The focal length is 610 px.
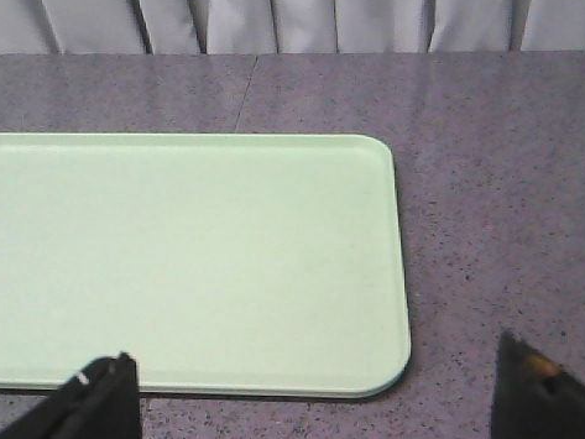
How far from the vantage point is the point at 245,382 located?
0.336 meters

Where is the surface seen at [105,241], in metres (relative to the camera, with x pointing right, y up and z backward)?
(-0.133, -0.016, -0.436)

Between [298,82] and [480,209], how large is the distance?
26.6cm

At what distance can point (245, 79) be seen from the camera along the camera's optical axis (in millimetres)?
647

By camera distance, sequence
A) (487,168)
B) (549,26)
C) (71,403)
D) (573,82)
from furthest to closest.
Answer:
1. (549,26)
2. (573,82)
3. (487,168)
4. (71,403)

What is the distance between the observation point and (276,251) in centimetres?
42.2

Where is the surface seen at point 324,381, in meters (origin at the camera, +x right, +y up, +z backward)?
(0.018, -0.089, -0.334)

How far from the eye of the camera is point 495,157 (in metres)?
0.509

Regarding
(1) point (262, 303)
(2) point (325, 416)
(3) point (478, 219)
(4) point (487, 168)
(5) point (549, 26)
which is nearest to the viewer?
(2) point (325, 416)

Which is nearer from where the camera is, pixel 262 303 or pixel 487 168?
pixel 262 303

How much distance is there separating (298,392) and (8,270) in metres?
0.224

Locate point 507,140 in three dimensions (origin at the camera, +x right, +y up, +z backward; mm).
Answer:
(187, 69, -529)

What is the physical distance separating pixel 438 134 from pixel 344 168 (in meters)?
0.104

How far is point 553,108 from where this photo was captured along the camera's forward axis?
0.571 metres

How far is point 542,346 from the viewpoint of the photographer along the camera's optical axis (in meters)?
0.350

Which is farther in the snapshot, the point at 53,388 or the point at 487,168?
the point at 487,168

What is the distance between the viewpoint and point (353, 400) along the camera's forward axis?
327 millimetres

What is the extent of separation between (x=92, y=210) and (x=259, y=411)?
0.223 m

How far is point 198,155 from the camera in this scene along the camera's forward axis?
0.522m

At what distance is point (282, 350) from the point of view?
0.353 metres

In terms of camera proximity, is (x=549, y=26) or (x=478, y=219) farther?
(x=549, y=26)

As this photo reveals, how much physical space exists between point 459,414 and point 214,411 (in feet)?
0.424

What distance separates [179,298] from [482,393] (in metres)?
0.190
